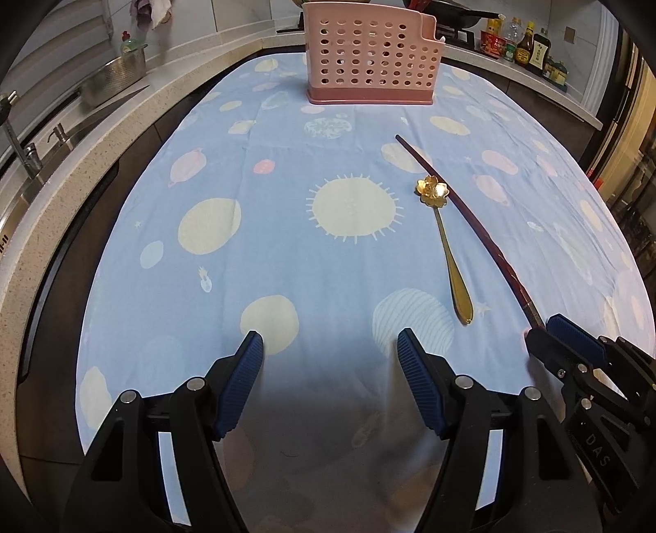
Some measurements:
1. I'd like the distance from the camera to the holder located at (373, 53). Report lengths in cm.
22.4 cm
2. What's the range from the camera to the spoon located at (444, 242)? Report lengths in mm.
162 mm
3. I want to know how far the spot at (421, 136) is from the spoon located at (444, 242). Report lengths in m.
0.147 m
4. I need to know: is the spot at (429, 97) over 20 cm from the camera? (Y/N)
Y
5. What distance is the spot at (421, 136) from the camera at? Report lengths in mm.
236 mm
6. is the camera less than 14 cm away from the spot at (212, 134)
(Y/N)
N
